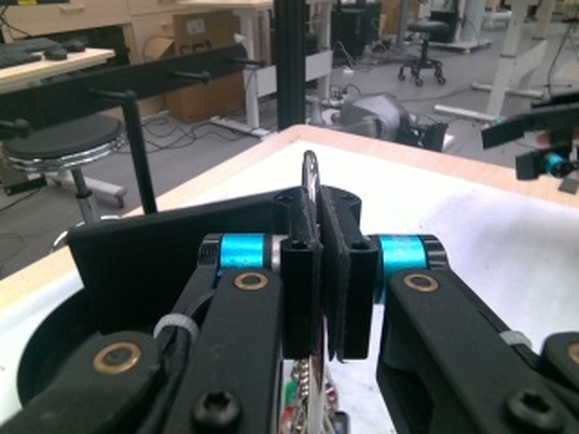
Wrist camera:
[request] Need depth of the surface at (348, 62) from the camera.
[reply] Looks like 3.95 m.
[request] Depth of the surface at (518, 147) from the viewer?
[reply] 2.26 m or so.
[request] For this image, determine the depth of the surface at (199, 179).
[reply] About 0.56 m from the camera.
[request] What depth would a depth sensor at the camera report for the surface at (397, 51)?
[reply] It's about 4.23 m away.
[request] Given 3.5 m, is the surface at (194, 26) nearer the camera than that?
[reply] yes
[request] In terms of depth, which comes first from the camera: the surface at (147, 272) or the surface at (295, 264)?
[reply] Pretty sure it's the surface at (295, 264).
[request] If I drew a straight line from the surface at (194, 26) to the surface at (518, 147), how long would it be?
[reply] That's roughly 2.04 m.
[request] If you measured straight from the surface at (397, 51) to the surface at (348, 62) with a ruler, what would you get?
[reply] About 0.67 m.
